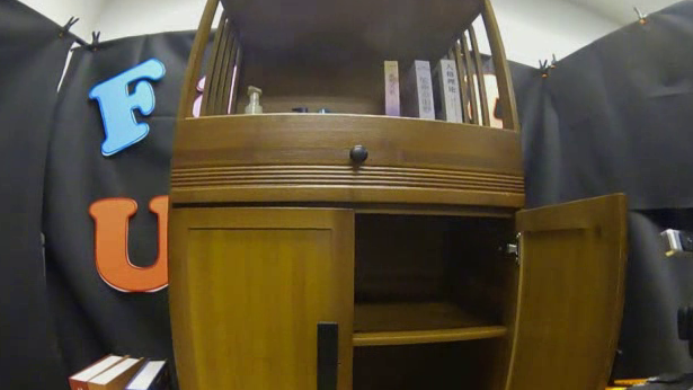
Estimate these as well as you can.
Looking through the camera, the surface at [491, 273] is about 58 cm away.
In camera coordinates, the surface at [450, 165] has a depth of 52 cm.
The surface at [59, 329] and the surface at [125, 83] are 85 cm apart.
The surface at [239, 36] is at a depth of 78 cm.
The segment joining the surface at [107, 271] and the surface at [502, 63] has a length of 109 cm.
